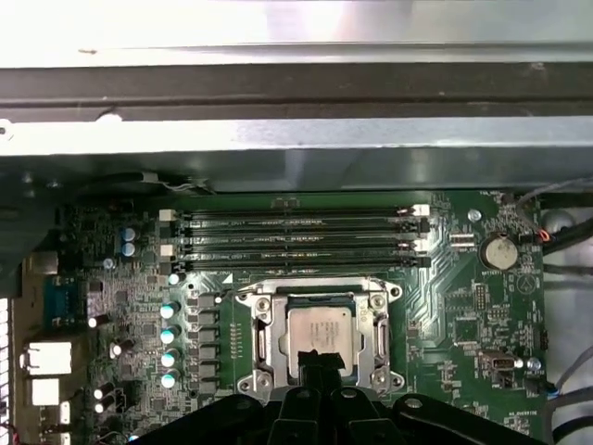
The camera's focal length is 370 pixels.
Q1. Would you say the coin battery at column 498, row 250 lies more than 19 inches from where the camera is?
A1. nope

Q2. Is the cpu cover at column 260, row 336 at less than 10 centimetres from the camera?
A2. nope

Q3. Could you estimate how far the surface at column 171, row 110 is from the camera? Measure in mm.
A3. around 79 millimetres

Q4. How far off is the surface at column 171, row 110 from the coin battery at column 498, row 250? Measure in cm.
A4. around 21.4 centimetres

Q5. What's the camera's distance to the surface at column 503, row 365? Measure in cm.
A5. around 21.7 centimetres

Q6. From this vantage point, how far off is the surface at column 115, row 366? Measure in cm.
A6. around 22.4 centimetres

